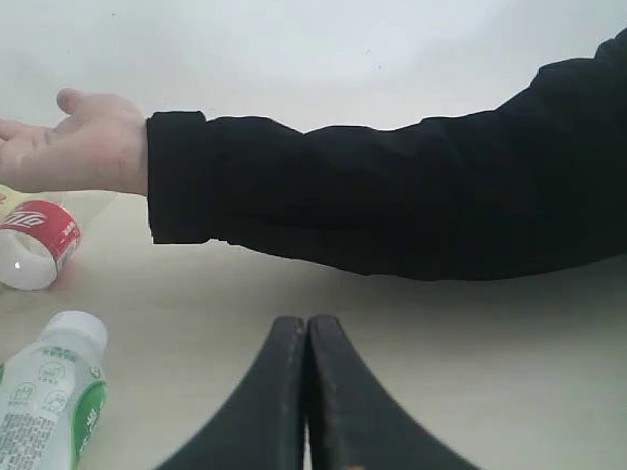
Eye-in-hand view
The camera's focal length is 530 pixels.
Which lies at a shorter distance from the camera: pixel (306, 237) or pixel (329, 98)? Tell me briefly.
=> The nearer one is pixel (306, 237).
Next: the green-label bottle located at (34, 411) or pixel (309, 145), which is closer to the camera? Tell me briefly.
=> The green-label bottle located at (34, 411) is the nearer one.
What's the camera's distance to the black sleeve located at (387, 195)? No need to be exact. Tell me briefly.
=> 309 mm.
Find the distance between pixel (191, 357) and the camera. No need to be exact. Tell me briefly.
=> Estimated at 360 mm.
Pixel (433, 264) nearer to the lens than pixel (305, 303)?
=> Yes.
